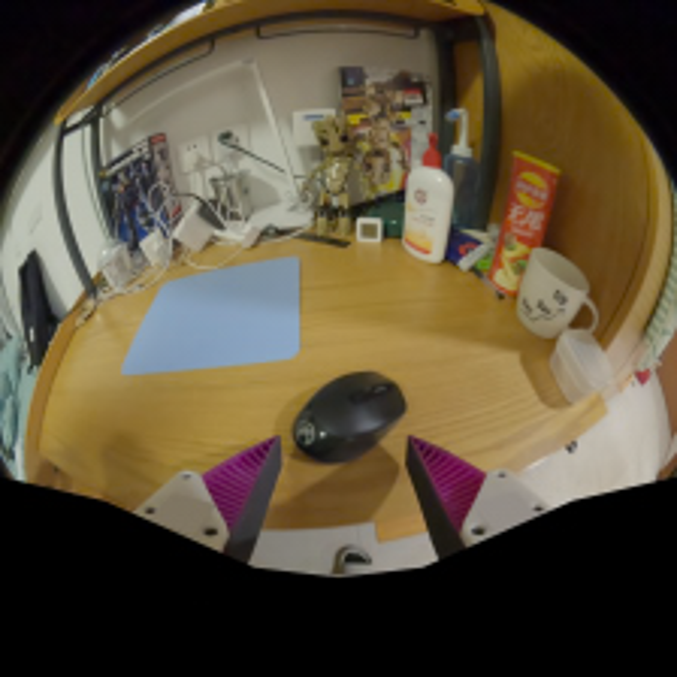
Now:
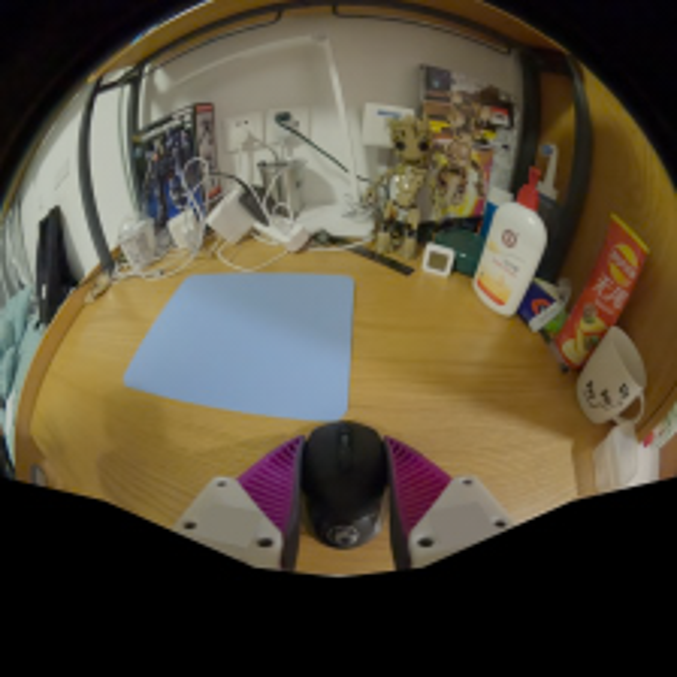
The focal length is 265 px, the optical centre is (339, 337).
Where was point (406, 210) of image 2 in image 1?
[337, 194]
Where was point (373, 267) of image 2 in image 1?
[316, 247]
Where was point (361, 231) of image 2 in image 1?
[303, 220]
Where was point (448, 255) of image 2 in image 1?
[377, 223]
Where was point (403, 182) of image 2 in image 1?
[332, 172]
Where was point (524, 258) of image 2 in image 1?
[436, 209]
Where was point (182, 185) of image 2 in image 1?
[148, 209]
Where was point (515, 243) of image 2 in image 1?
[426, 199]
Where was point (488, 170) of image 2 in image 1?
[408, 146]
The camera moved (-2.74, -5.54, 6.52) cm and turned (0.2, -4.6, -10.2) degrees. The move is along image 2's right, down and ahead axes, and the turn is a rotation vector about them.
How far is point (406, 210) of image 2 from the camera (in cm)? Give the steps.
Same point in image 1: (337, 194)
Lens distortion: too large to triangulate
Depth by eye ≈ 37.7 cm
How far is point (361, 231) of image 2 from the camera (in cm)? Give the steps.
Same point in image 1: (303, 220)
Lens distortion: too large to triangulate
Depth by eye ≈ 42.9 cm
